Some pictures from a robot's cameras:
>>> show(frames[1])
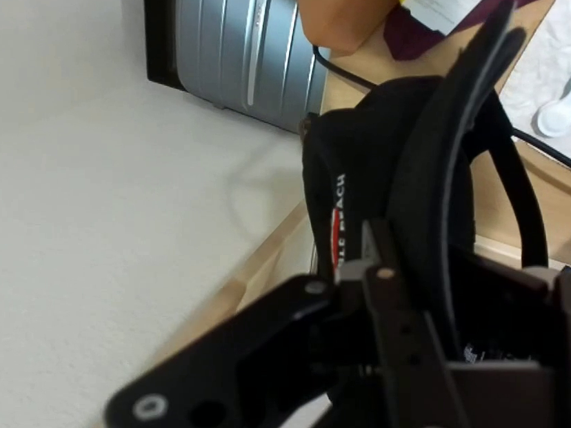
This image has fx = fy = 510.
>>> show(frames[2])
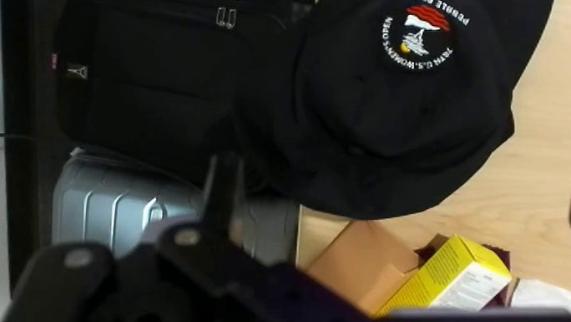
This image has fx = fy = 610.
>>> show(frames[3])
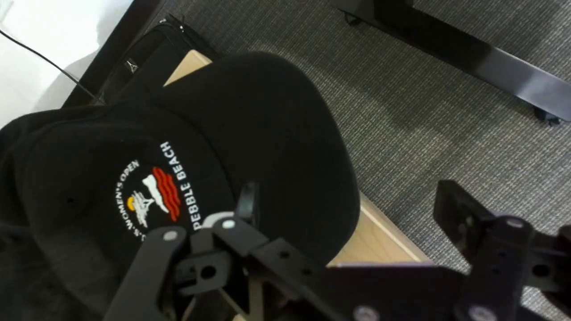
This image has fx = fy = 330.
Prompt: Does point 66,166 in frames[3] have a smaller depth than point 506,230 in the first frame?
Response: Yes

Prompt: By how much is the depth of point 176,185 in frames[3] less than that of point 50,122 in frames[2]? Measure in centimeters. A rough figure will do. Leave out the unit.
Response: 123

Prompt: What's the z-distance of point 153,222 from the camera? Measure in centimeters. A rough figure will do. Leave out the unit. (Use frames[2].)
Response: 120

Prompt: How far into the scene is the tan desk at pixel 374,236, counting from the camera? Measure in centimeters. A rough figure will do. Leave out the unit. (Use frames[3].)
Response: 21

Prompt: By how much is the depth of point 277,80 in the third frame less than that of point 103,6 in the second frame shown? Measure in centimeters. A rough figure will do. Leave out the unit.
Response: 92

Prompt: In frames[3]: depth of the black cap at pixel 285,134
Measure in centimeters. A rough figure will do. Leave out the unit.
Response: 18

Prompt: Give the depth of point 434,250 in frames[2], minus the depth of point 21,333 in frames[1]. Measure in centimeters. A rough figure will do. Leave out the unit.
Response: -15

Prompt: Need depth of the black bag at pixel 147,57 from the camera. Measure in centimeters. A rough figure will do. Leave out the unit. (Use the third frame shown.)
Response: 92

